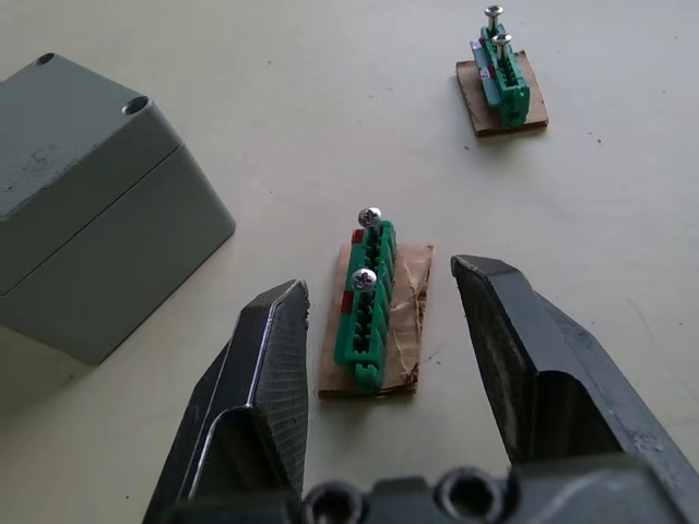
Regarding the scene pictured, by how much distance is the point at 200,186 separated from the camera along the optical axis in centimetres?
13.6

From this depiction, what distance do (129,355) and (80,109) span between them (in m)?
0.077

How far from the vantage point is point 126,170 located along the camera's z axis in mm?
116

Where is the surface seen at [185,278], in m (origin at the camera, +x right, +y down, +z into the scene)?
(-0.058, 0.006, 0.151)

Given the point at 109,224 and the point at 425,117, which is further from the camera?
the point at 425,117

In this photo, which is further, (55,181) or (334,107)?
(334,107)

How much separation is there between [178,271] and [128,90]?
0.059 metres

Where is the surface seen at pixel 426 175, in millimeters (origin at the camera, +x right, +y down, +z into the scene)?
(28, -31, 153)

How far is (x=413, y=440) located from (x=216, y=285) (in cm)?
8.3

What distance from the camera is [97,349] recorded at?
0.137m

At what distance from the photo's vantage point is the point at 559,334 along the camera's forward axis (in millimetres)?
67

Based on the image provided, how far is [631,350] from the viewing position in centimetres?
11.3

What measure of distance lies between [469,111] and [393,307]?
8.7 centimetres

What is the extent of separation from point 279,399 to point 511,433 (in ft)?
0.132

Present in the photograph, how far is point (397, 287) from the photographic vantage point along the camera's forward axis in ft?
0.418

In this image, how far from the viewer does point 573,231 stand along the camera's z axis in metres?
0.133

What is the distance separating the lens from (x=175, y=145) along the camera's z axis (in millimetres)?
123

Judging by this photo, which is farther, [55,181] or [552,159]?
[552,159]

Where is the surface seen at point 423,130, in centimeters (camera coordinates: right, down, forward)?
(2.9, -5.1, 16.5)

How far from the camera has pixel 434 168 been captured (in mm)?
155

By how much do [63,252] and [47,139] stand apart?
0.030m
